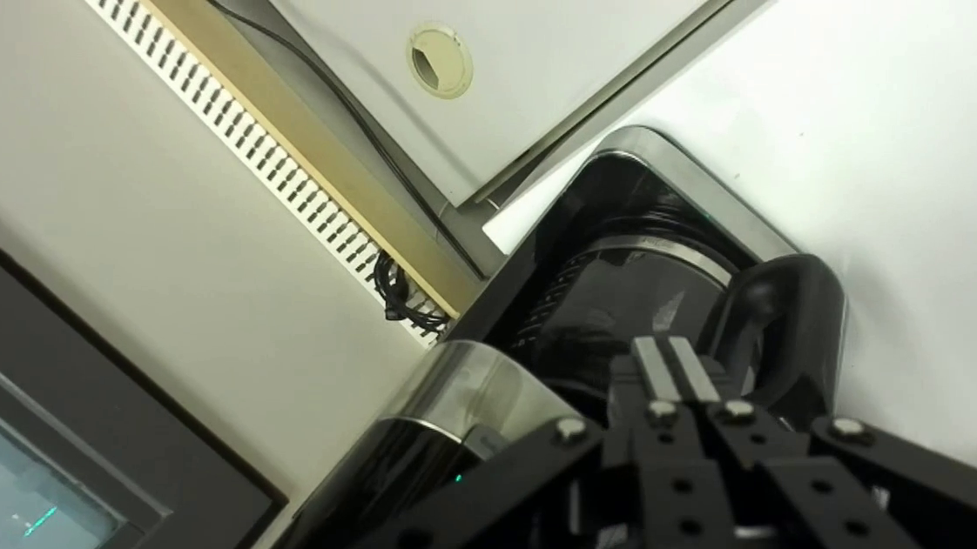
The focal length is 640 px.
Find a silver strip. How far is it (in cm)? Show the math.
Position in the image: (624, 242)
Edge pixels: (602, 238), (728, 271)
Size in pixels = sqrt((728 - 602)^2 + (271 - 238)^2) = 130 px
True size: about 7.7 cm
Depth = focal length * true size / size in pixels = 640 * 7.7 / 130 = 37.9 cm
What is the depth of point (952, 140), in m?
0.365
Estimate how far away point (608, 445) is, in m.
0.125
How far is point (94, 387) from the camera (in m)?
0.427
